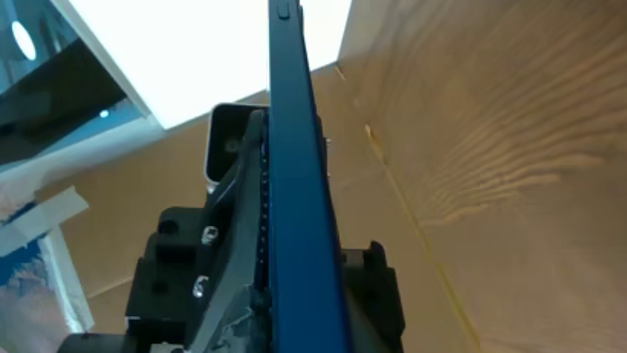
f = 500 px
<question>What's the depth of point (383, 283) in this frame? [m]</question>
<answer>Roughly 0.202m.</answer>
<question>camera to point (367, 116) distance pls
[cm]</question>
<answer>Roughly 90.3cm.</answer>
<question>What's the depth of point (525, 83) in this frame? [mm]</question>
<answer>Roughly 438mm.</answer>
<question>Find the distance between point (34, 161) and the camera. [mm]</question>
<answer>Roughly 809mm.</answer>
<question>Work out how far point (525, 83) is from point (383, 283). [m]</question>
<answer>Roughly 0.309m.</answer>
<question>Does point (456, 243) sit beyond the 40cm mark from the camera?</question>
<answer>Yep.</answer>
